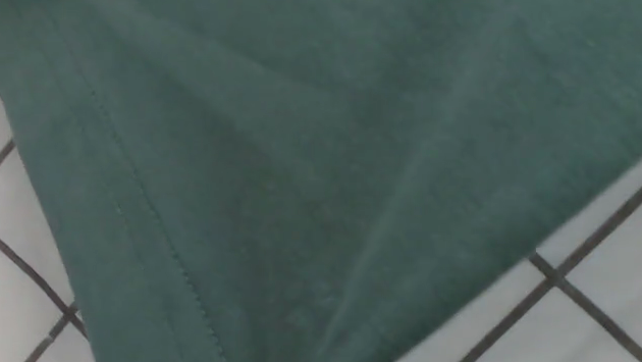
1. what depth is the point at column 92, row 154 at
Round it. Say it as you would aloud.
Twenty-three centimetres
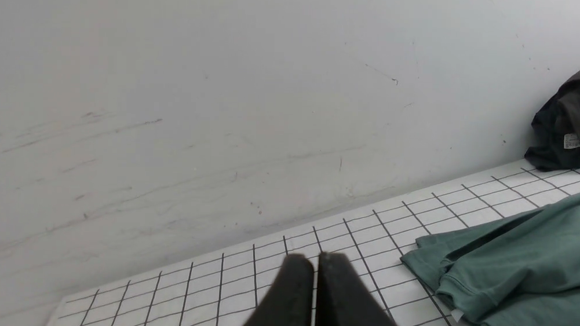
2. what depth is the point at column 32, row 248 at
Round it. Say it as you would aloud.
Eighty centimetres
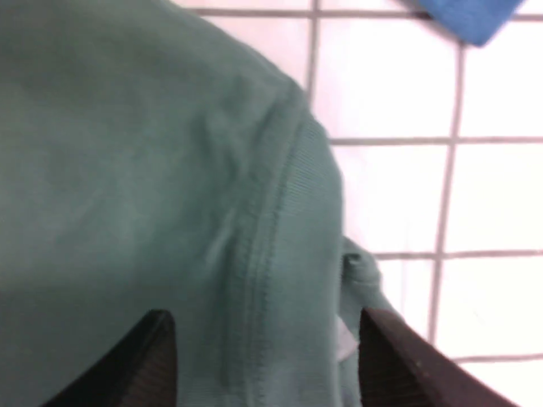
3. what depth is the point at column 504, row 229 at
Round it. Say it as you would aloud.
Eighteen centimetres
